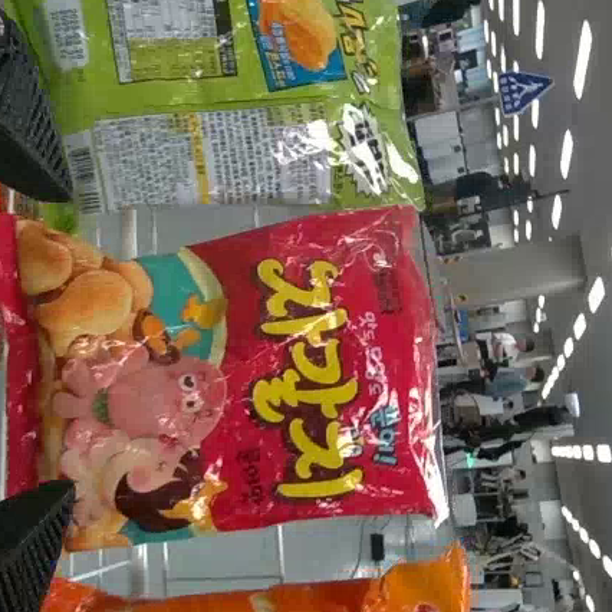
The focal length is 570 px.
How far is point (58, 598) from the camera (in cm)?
27.5
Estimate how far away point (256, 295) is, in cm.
29.3
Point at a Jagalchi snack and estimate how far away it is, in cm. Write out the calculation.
Location: (236, 381)
Opposite edges: (9, 385), (432, 347)
Size in pixels = sqrt((432 - 9)**2 + (385 - 347)**2) = 425 px
True size ~ 21.7 cm
Depth = focal length * true size / size in pixels = 570 * 21.7 / 425 = 29.1 cm
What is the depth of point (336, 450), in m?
0.283
